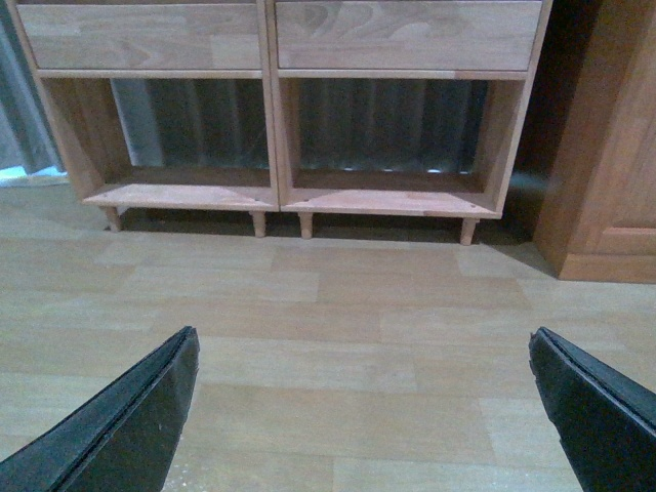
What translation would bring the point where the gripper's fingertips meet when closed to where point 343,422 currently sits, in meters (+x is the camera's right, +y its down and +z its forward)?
(0.018, 0.263, 0.575)

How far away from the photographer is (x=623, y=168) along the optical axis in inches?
34.55

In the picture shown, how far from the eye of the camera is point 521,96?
37.28 inches

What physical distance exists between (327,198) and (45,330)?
0.770 m

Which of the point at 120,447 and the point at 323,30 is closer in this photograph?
the point at 120,447

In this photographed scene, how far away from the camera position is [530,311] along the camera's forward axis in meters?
0.909

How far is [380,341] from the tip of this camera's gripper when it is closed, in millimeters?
755

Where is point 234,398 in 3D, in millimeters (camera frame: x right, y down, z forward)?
(-165, 259, 715)

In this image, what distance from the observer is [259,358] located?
793 millimetres

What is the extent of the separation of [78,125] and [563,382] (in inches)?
52.15

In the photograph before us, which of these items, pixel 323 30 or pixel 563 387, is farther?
pixel 323 30

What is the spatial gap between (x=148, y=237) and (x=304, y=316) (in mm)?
585

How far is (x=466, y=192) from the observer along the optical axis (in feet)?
4.075

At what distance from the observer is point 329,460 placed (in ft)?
2.029

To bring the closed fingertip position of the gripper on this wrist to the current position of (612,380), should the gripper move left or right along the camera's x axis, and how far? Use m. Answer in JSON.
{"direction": "right", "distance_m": 0.047}

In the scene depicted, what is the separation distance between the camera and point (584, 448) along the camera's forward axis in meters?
0.082

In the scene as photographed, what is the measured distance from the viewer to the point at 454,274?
103.0cm

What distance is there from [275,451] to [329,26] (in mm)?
851

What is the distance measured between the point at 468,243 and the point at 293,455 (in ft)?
2.527

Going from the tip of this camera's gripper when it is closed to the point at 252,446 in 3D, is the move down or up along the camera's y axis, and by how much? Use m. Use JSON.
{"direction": "down", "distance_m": 0.285}

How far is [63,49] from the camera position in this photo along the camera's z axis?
0.951 m

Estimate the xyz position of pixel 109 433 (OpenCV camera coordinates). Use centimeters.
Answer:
(-3.6, 3.0, 6.7)

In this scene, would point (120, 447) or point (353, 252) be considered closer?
point (120, 447)

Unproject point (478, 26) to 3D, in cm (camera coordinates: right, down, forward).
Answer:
(32.0, -48.1, 86.4)

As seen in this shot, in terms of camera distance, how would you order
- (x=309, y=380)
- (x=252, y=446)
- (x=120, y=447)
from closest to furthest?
1. (x=120, y=447)
2. (x=252, y=446)
3. (x=309, y=380)

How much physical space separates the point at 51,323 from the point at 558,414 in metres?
1.023

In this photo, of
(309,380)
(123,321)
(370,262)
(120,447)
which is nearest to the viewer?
(120,447)
